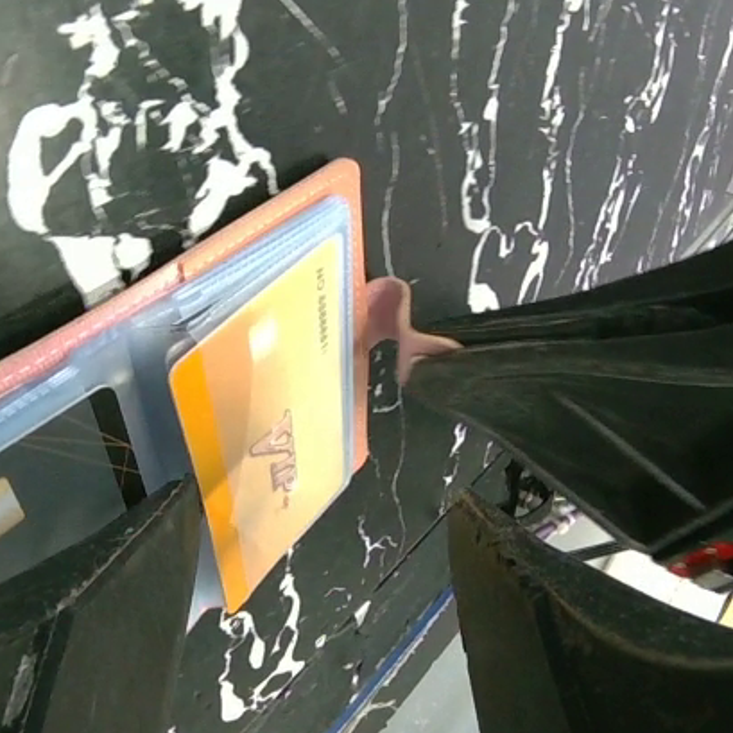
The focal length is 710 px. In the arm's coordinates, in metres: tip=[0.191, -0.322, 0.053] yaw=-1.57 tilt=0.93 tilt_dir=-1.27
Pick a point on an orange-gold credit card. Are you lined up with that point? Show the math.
Orange-gold credit card: at (260, 391)
Spot straight below the gripper: (243, 455)
Error right in the picture ≈ 0.007 m
Error up in the picture ≈ 0.014 m
Picture right, in the arm's axes = (cos(yaw), sin(yaw)) = (cos(-1.57), sin(-1.57)) = (0.001, -1.000)
Picture up, in the arm's axes = (-sin(yaw), cos(yaw)) = (1.000, 0.001)
Move = error right × picture right + error up × picture up = 0.007 × (0.001, -1.000) + 0.014 × (1.000, 0.001) = (0.014, -0.007) m
Goal = tip + move = (0.191, -0.322) + (0.014, -0.007) = (0.205, -0.329) m
Distance to move = √(0.014² + (-0.007)²) = 0.016 m
Lined up (within 0.02 m)? 0.016 < 0.02, so yes
